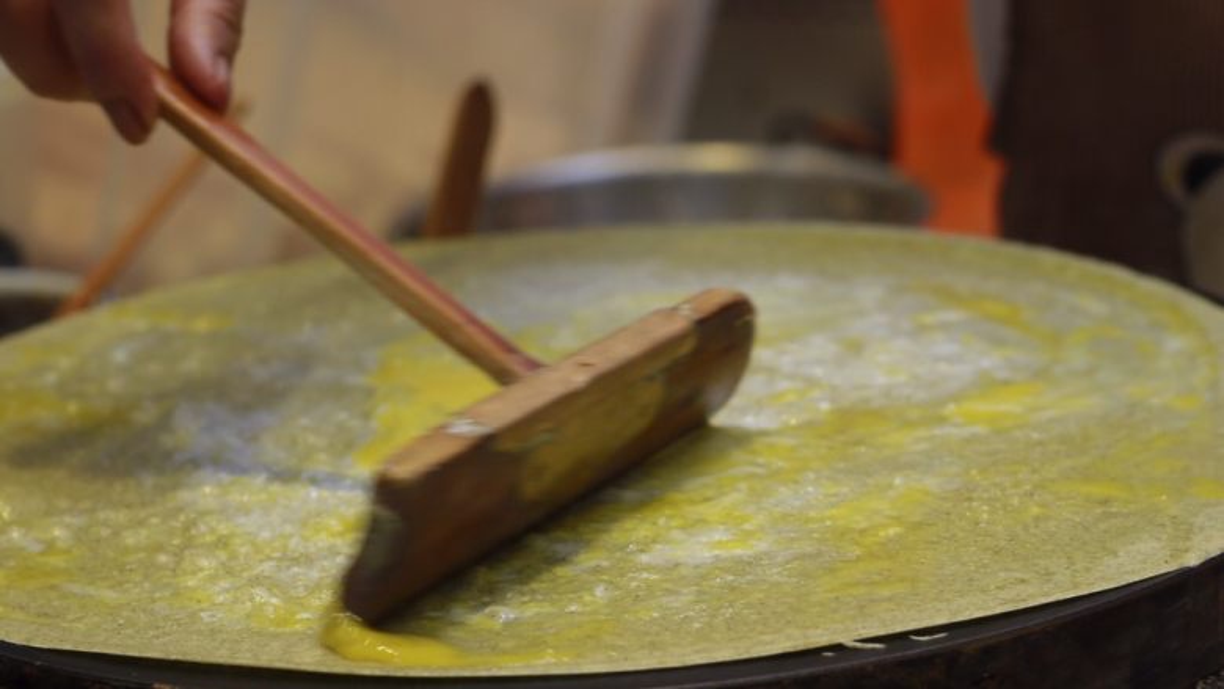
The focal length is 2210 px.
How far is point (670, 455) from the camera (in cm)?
63.9
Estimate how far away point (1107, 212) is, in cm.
101.3
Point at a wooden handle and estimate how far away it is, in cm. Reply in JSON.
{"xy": [339, 233], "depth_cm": 64.8}
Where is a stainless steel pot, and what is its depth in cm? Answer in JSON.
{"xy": [699, 190], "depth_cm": 112.6}
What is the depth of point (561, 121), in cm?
147.7
